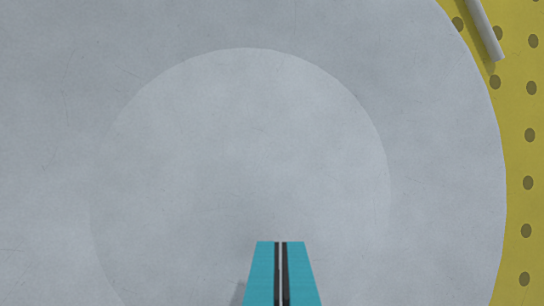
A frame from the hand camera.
Work out which of pixel column 130, row 81 and pixel column 535, row 69 is closer to the camera.
pixel column 130, row 81
What's the camera depth reading for the plate near column 244, row 152, in cm?
12.2
distance camera pixel column 285, row 131
[cm]
12.6
Relative to the camera, is pixel column 394, row 261 nearer than pixel column 173, row 99? (yes/no)
No
Judge whether pixel column 334, row 167 lies more than 28 centimeters away from the camera. (yes/no)
No
Determine whether pixel column 13, row 154 is located at a distance greater than 20 centimeters from the camera. (yes/no)
No
